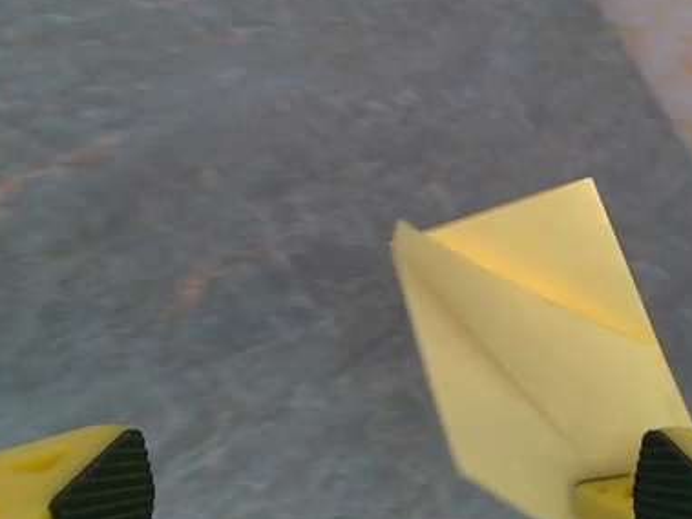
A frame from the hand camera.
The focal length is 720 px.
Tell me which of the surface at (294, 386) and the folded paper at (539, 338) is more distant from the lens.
It would be the surface at (294, 386).
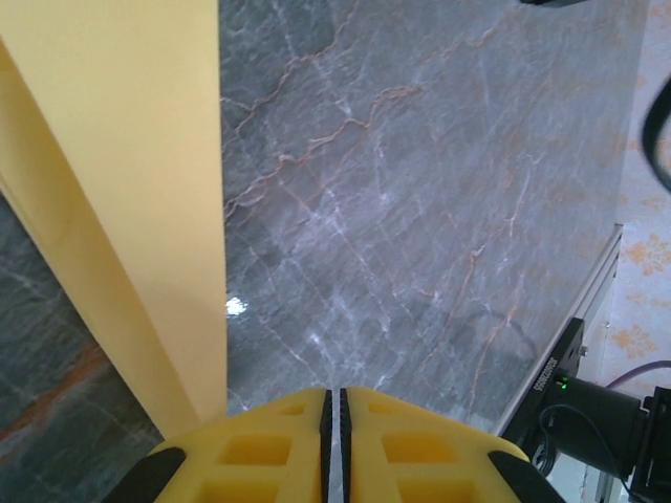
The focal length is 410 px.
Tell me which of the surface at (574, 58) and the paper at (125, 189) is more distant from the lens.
It would be the surface at (574, 58).
